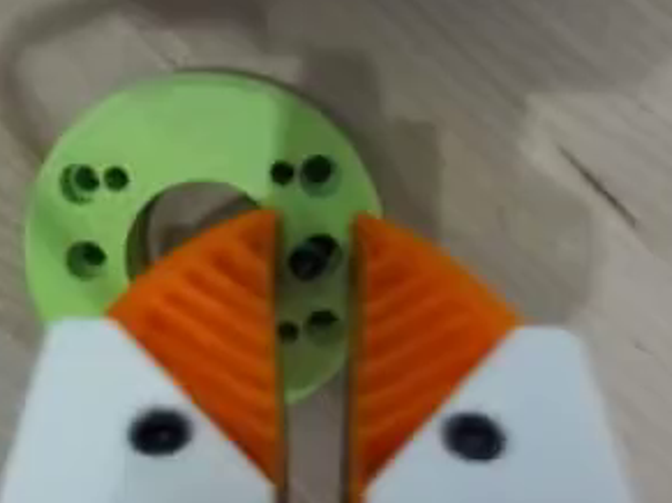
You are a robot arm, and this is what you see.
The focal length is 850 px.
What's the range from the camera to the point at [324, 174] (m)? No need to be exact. 0.20 meters
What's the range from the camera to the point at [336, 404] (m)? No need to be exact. 0.23 meters
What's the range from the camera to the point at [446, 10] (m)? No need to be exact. 0.21 meters
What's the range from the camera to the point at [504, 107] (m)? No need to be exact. 0.22 meters
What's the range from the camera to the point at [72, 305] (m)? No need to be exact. 0.21 meters
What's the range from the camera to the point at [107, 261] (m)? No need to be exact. 0.20 meters
